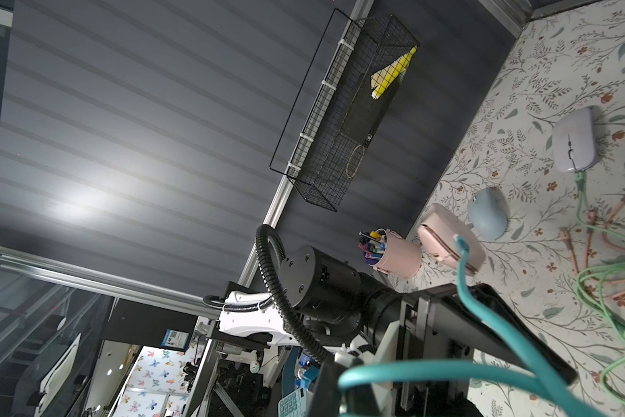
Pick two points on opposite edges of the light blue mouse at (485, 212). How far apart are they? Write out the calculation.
Real span ≈ 9.9 cm
Edge pixels: (478, 191), (495, 239)
Span in pixels = √((495 - 478)² + (239 - 191)²) = 51 px
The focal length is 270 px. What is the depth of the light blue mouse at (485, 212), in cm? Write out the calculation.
Depth = focal length · real span / span in pixels = 270 · 9.9 / 51 = 52.4 cm
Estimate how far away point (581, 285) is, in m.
0.390
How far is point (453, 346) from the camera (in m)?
0.180
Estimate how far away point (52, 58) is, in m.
0.518
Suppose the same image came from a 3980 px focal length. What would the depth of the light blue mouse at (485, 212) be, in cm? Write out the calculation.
Depth = focal length · real span / span in pixels = 3980 · 9.9 / 51 = 772.6 cm
